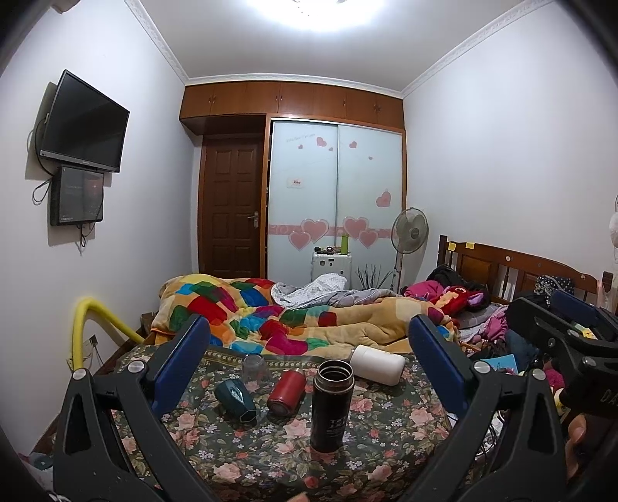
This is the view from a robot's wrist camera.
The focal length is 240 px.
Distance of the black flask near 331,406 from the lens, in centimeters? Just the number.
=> 29.2
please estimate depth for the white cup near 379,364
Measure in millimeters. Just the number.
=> 508
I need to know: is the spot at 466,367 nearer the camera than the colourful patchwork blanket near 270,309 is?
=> Yes.
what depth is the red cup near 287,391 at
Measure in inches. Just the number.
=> 17.3
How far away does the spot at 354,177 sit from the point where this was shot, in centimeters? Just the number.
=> 238.6
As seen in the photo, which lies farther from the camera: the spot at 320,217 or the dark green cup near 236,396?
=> spot at 320,217
